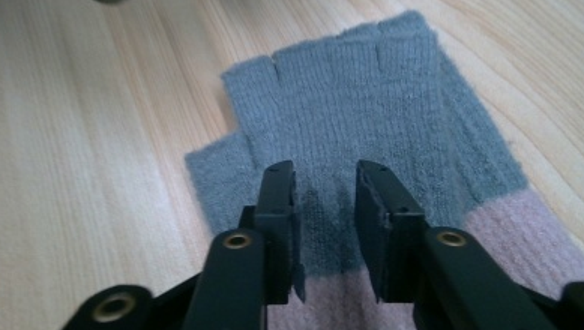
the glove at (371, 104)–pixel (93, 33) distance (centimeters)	15.9
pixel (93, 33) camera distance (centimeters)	18.1
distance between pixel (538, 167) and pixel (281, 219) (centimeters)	13.1
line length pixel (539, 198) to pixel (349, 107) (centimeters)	8.8
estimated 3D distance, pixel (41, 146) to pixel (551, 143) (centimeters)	23.9
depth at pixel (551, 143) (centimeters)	14.4
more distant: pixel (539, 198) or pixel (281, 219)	pixel (539, 198)
